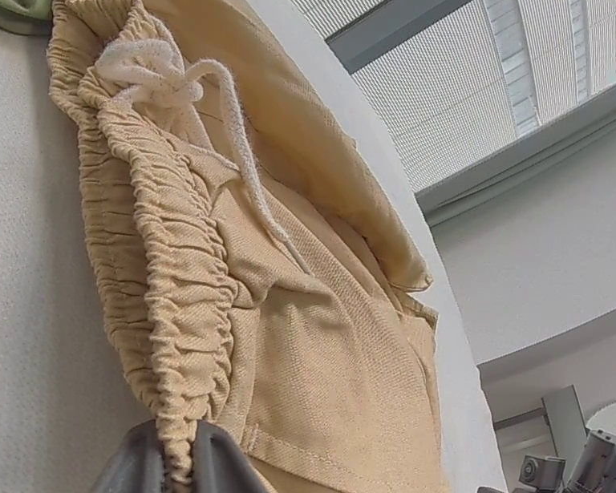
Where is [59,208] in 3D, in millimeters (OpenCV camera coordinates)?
(-78, -12, 115)

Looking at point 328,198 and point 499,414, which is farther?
point 499,414

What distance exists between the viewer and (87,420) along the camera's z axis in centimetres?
9.9

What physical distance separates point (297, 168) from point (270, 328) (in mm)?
140

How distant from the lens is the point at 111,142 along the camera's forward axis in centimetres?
9.6

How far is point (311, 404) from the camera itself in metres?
0.12

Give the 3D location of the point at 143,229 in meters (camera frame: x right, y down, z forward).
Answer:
(-0.037, -0.004, 0.088)

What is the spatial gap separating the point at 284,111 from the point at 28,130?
0.13m

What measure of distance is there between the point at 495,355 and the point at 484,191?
752 millimetres

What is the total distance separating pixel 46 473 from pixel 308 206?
20.2 cm

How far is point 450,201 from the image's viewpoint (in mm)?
2072

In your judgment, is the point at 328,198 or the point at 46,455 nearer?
the point at 46,455

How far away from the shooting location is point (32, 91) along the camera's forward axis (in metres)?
0.12

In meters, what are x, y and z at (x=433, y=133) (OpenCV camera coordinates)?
(0.564, -0.479, 1.826)

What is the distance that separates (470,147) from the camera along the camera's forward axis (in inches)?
76.87

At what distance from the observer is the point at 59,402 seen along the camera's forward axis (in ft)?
0.30

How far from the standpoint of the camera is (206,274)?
96 millimetres

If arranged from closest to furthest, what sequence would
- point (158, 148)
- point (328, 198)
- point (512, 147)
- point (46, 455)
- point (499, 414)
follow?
1. point (46, 455)
2. point (158, 148)
3. point (328, 198)
4. point (512, 147)
5. point (499, 414)

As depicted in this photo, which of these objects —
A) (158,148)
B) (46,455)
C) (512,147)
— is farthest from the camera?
(512,147)

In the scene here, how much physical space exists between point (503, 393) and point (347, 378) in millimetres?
2540

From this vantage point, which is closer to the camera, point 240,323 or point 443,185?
point 240,323

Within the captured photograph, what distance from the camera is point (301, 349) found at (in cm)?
12.1

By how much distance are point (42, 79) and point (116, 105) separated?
0.06m
